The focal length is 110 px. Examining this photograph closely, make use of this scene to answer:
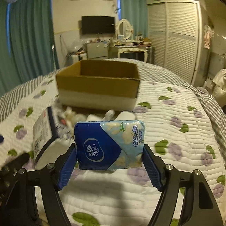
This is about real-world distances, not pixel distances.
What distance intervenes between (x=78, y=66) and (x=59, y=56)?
74.99 inches

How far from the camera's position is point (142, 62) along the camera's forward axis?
69.9 centimetres

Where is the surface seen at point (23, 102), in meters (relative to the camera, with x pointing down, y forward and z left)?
(-0.049, 0.335, 0.373)

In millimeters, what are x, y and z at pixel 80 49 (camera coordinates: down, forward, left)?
(-1100, 1573, 549)

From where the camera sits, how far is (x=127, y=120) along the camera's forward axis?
0.10 meters

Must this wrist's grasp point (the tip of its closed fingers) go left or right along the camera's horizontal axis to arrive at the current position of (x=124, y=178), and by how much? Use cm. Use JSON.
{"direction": "right", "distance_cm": 2.1}

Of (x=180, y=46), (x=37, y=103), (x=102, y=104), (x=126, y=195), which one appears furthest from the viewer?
(x=180, y=46)

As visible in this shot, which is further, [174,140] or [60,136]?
[174,140]

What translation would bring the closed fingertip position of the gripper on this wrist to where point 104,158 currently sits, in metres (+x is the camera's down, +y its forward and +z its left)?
(0.002, -0.033, 0.005)

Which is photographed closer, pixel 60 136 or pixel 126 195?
pixel 126 195

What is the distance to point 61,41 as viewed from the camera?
1.57 m

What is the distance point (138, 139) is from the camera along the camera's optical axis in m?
0.10

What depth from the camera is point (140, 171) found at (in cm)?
15.3

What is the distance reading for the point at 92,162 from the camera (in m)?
0.10

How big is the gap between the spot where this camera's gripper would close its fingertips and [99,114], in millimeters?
175

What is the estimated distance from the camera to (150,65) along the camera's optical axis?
593 millimetres

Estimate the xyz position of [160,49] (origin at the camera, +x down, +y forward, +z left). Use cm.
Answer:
(-155.2, 211.0, -116.5)

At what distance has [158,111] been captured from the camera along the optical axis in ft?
0.98

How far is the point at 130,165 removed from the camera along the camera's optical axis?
9.9 cm

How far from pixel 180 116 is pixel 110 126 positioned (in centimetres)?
28.3

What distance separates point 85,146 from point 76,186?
86 mm

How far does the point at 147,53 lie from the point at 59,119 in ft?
8.38

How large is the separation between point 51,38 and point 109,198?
7.910 feet

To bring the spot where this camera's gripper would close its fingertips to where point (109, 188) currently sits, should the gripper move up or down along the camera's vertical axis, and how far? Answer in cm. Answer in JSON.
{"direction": "down", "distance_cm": 6.6}

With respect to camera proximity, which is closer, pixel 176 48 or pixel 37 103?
pixel 37 103

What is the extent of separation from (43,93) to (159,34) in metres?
2.78

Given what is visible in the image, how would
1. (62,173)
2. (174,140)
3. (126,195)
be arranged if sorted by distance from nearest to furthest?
1. (62,173)
2. (126,195)
3. (174,140)
